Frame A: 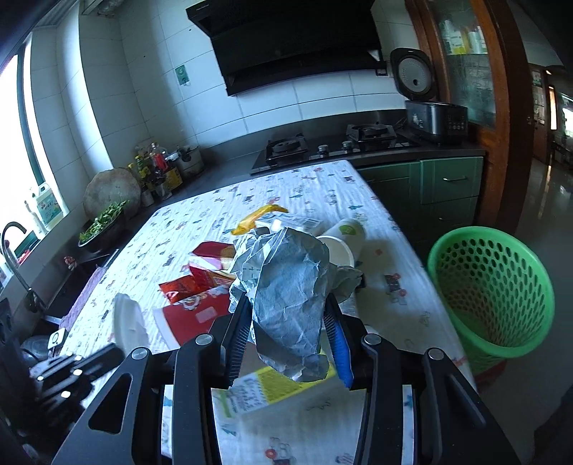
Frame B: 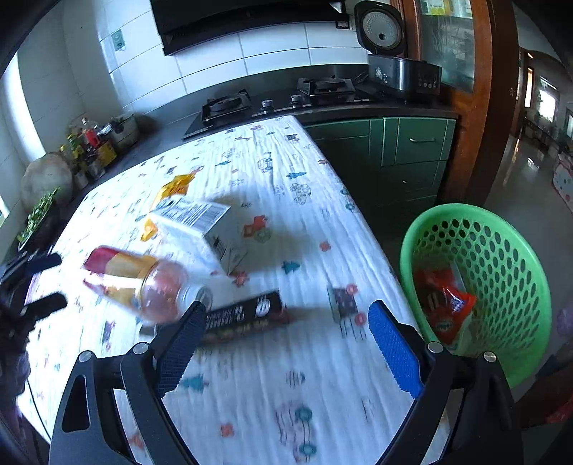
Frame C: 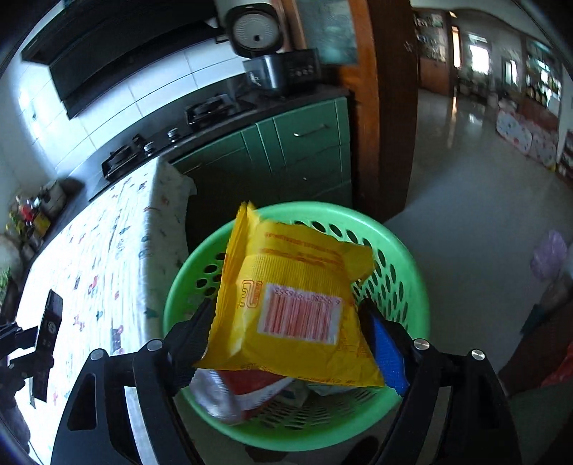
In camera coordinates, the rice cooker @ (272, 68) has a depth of 0.598m.
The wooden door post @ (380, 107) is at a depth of 0.662m.
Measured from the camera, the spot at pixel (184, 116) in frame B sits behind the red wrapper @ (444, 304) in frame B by 0.678m.
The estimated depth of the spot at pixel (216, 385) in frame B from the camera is 0.151m.
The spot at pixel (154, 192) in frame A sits 0.980m from the camera.
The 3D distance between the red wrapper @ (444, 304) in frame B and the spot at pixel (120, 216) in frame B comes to 0.603m.
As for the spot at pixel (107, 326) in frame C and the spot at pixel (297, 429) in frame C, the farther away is the spot at pixel (107, 326) in frame C.
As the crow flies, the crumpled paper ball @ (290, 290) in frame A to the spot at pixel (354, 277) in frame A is 0.049m.
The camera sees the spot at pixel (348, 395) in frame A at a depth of 0.172m.
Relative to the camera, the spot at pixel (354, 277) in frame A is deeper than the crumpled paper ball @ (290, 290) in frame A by 0.030m.
